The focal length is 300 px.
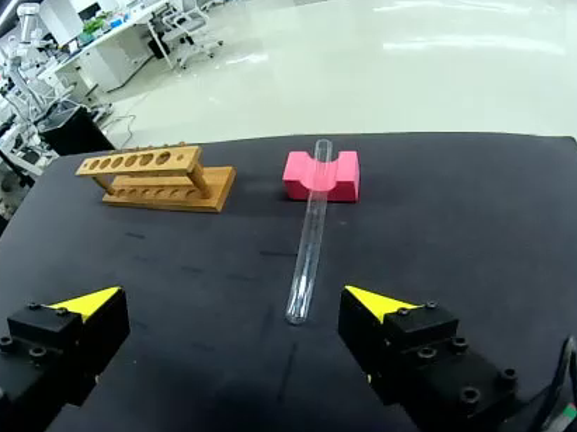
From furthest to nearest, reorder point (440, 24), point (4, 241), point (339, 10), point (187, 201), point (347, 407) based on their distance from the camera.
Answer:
point (339, 10), point (440, 24), point (4, 241), point (187, 201), point (347, 407)

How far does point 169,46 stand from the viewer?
3063 mm

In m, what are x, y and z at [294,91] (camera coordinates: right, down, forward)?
(0.056, -0.842, 1.905)

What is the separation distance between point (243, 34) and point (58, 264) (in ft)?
10.797

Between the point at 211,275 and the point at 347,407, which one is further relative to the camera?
the point at 211,275

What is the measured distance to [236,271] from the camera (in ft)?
1.022

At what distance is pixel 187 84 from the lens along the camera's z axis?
2451 mm

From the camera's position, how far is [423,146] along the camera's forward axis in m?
0.345

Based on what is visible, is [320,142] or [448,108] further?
[448,108]

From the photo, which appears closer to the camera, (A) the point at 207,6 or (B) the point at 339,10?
(B) the point at 339,10

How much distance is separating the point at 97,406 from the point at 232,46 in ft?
10.578

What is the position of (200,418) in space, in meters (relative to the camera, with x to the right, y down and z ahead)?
(-0.073, 0.193, 0.222)

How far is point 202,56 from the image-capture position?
9.202 ft

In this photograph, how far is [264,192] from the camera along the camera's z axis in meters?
0.368

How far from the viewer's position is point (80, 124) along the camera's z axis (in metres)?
1.667

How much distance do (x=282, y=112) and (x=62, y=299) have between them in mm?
1686

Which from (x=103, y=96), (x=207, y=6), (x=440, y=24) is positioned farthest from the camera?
(x=207, y=6)

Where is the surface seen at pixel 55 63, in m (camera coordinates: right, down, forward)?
(-3.196, -2.103, 2.776)

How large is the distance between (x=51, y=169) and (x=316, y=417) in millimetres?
828

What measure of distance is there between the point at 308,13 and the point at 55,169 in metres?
3.253

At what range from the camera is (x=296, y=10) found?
9.785 feet

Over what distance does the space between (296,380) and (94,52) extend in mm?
3983

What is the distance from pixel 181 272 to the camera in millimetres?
325
